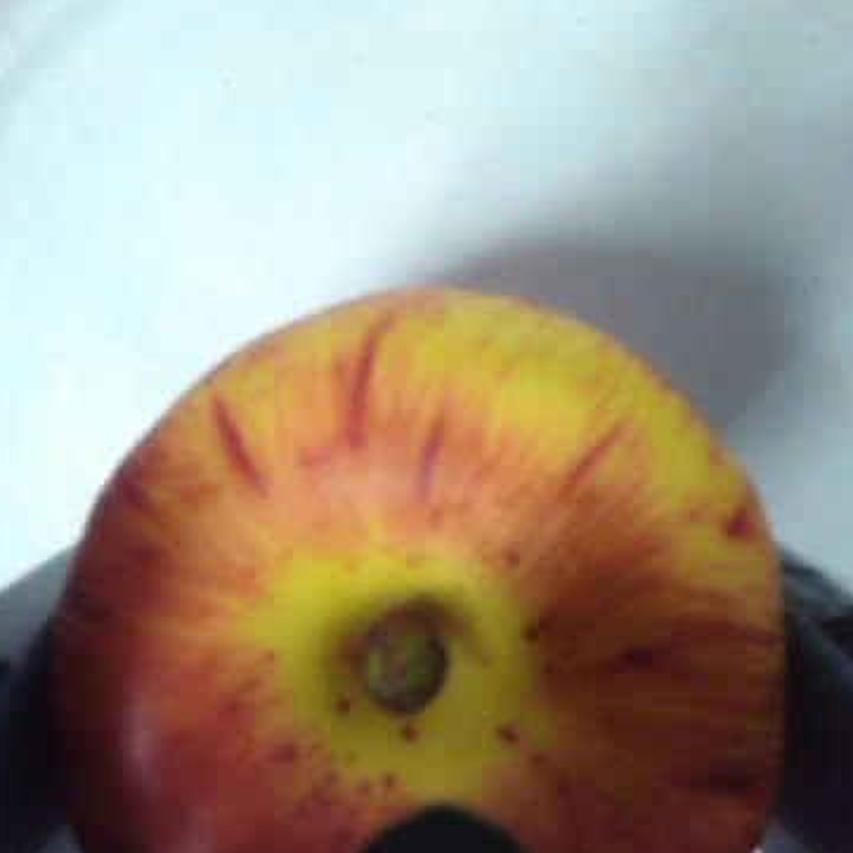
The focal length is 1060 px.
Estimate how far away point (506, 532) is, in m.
0.084
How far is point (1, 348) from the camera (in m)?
0.146
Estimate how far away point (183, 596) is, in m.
0.084
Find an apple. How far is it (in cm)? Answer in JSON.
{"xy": [435, 556], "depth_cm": 8.3}
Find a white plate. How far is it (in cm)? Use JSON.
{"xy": [754, 67], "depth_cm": 13.7}
